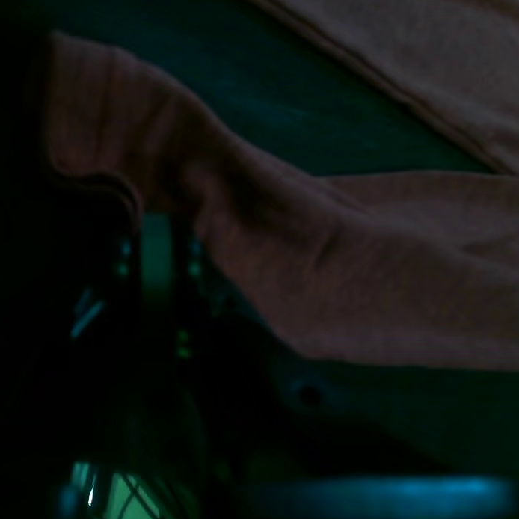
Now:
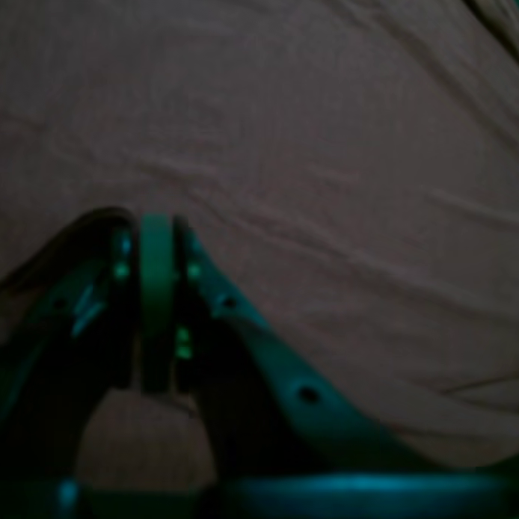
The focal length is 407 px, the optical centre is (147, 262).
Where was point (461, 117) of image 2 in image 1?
out of view
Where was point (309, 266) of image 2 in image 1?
out of view
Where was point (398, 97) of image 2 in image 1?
out of view
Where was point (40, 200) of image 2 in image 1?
out of view
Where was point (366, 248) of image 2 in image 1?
out of view
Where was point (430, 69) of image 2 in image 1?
out of view
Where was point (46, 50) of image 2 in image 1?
out of view
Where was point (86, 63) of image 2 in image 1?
out of view
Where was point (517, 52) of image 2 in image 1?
out of view
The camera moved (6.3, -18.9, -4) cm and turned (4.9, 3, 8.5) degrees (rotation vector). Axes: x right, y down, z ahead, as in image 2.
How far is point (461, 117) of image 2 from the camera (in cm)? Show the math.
Match in image 1: out of view, so can't triangulate
Depth ≈ 36.4 cm
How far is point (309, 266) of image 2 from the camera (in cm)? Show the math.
Match in image 1: out of view, so can't triangulate
Depth ≈ 26.2 cm
